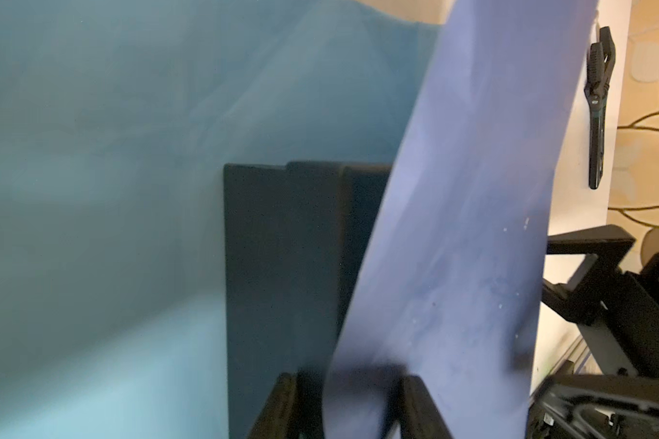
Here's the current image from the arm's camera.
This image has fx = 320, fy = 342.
If I want the fingers aimed exactly at the paper seen at 444,309, how do I shift them without going forward?
=> right by 29 mm / up by 18 mm
What distance along the pointing axis separates the jaws from the paper seen at 444,309?
=> around 14 mm
